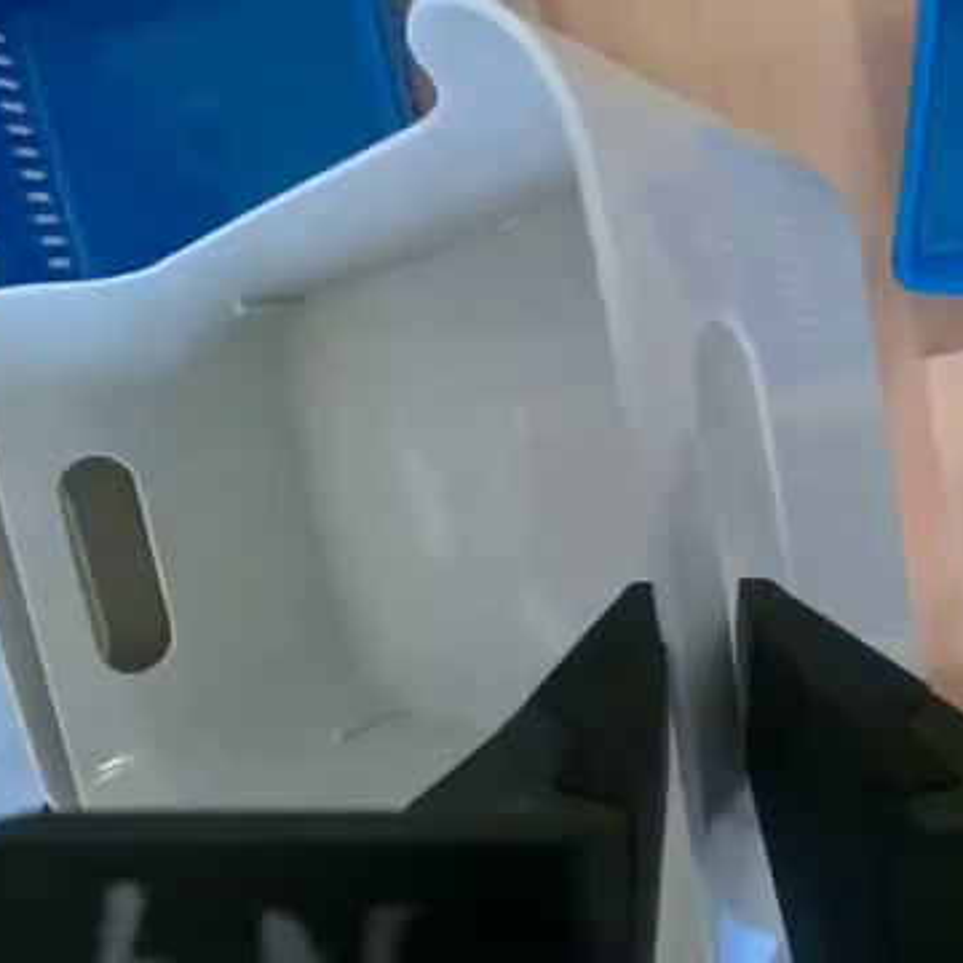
Prompt: Along the horizontal axis, is the end effector left of the blue basket @ 78,129? Yes or no?
Response: no

Prompt: Suppose the gripper extends 5.9 in forward. Do the fingertips end up short of the point level with the blue basket @ 78,129? Yes or no?
Response: yes

